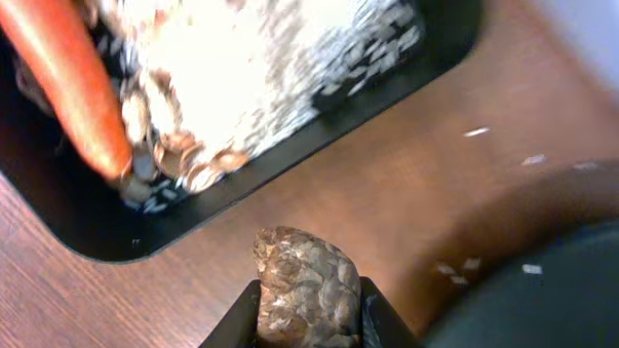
The front-to-back separation from the orange carrot at (73,85) back to the round black tray at (571,291) is 2.5 in.
Going straight from the bare wooden table at (397,188) to the orange carrot at (73,85) covers 6.2 in.
From the lens, the bare wooden table at (397,188) is about 7.2 in away.
The estimated depth of the shallow black tray at (242,183) from the camera is 6.4 in.
